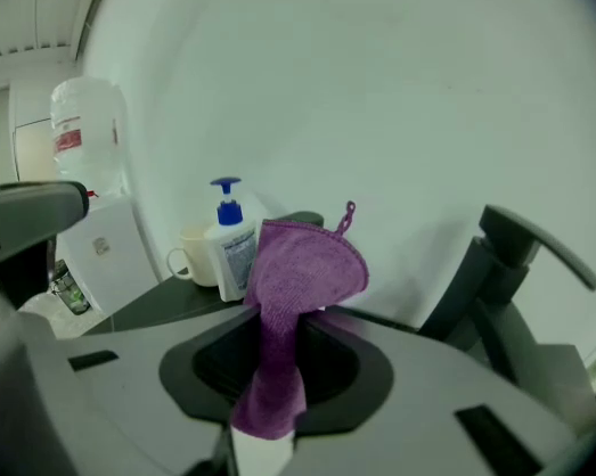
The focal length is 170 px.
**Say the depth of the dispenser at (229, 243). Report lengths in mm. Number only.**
198

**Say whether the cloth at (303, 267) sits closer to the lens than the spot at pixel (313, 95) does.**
yes

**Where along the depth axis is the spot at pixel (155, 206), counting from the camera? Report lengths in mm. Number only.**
403

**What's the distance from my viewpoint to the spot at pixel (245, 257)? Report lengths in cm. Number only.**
22.4

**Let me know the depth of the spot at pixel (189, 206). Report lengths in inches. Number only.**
12.6

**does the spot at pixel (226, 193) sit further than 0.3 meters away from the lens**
no

